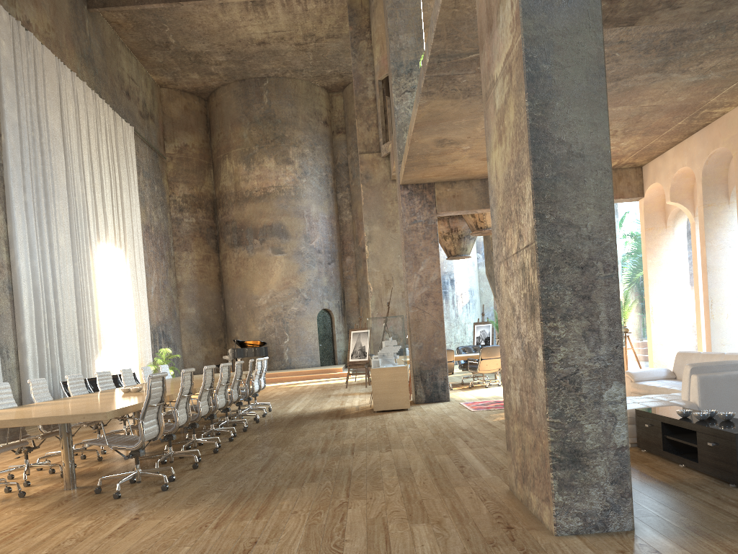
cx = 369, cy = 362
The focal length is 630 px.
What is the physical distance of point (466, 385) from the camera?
1446 cm

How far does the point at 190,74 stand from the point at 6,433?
68.2ft

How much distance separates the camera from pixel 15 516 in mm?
4958

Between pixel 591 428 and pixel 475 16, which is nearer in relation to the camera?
pixel 591 428

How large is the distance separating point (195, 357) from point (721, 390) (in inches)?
855

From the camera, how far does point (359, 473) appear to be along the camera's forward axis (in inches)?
221

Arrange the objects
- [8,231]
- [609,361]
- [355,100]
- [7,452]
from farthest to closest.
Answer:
[355,100] → [8,231] → [7,452] → [609,361]

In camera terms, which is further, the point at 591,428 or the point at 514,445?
the point at 514,445

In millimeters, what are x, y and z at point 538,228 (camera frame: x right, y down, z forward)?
(924, -734, 3462)

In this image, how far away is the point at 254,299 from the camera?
2468cm

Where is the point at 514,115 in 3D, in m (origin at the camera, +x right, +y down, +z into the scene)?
(0.85, -1.44, 3.69)

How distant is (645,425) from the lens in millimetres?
5488

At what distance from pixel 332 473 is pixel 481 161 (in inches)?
249

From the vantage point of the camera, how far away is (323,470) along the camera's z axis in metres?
5.86

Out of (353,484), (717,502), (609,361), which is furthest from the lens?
(353,484)

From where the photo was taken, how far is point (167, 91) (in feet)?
80.7

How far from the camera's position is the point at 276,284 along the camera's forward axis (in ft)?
80.4

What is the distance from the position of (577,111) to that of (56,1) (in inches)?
686

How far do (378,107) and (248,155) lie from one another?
8292mm

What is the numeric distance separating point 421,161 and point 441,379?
3720 millimetres

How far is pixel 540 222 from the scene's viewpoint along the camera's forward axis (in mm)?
3462

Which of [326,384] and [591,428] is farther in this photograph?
[326,384]

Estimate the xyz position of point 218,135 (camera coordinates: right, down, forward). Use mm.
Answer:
(-5966, -9023, 25147)
